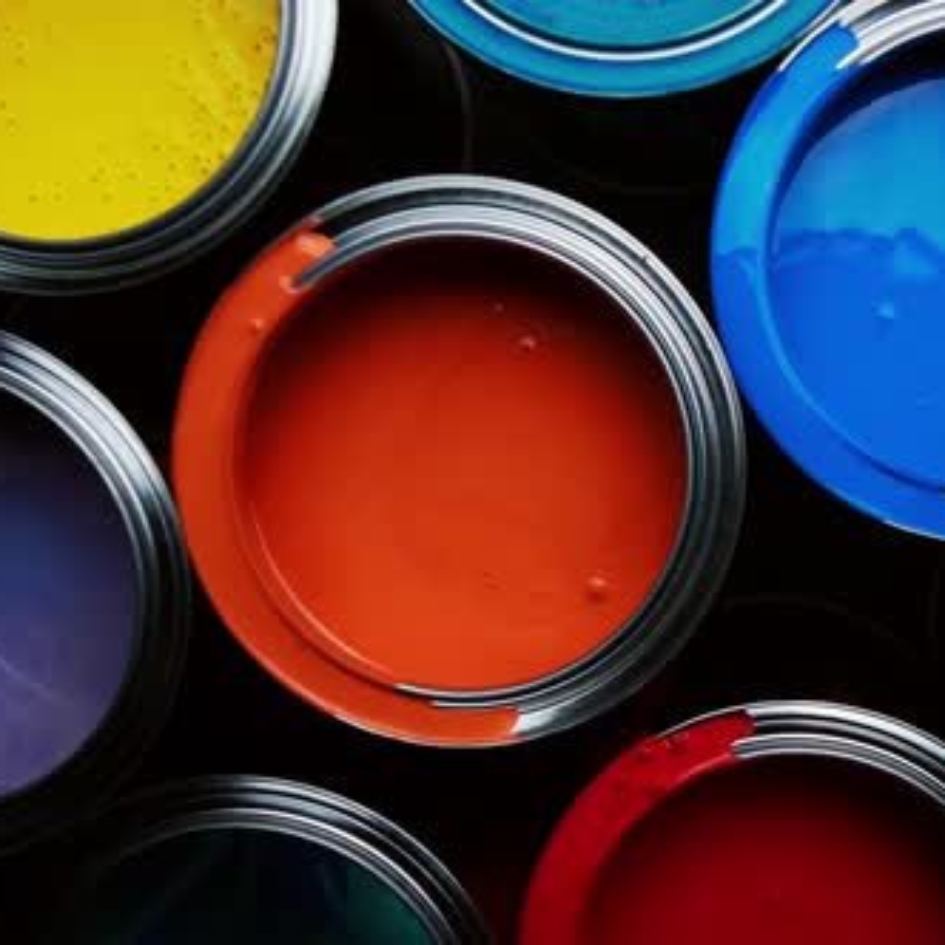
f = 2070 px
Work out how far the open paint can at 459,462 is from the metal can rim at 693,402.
That's roughly 7.6 centimetres.
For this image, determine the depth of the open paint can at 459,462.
It's roughly 62.1 centimetres from the lens.
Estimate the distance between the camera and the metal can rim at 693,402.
59.9 centimetres.
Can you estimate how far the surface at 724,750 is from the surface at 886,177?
Straight line: 17.5 centimetres.
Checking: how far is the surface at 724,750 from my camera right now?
61.0 centimetres from the camera.
